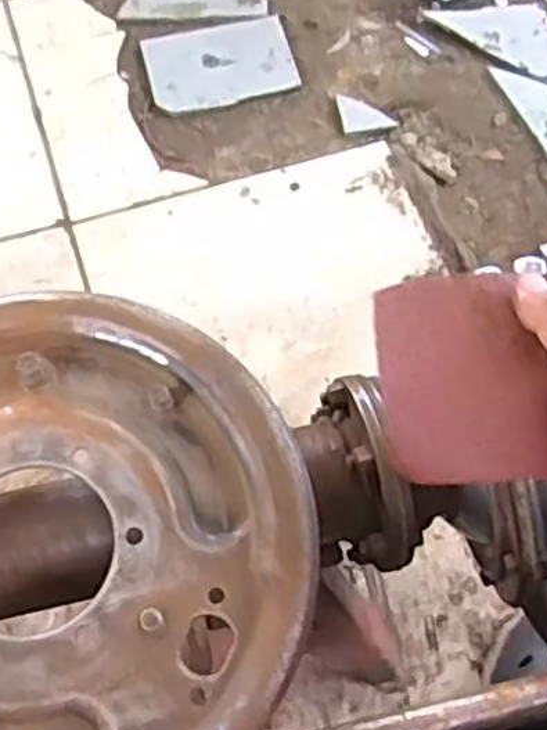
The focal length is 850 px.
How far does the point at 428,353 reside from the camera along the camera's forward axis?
1.364 feet

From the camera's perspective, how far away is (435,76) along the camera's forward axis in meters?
1.107

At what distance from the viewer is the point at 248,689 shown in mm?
420

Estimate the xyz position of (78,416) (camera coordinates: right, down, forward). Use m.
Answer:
(-0.113, 0.030, 0.488)

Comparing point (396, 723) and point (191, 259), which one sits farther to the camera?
point (191, 259)

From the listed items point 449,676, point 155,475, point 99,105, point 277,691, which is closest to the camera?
point 277,691

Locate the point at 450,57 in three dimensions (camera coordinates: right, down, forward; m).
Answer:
(0.227, -0.395, 1.115)

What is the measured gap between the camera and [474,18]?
1.147 meters

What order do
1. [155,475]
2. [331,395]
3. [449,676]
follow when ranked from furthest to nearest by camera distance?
[449,676]
[331,395]
[155,475]

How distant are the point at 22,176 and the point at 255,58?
335mm

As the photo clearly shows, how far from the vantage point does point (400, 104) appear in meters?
1.095

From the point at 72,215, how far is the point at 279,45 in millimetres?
360

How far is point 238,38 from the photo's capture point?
112.2cm

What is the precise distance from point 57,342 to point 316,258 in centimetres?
51.4

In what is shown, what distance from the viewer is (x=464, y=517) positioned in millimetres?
539

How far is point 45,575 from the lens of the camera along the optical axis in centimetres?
48.8

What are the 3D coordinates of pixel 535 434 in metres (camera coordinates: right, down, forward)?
(0.120, 0.032, 0.396)

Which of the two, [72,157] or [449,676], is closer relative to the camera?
[449,676]

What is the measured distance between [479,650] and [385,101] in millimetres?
680

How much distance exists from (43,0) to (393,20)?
472 millimetres

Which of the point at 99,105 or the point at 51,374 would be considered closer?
the point at 51,374

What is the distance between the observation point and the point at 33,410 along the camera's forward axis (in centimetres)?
48.8

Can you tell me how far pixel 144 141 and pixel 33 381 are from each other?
2.066 feet
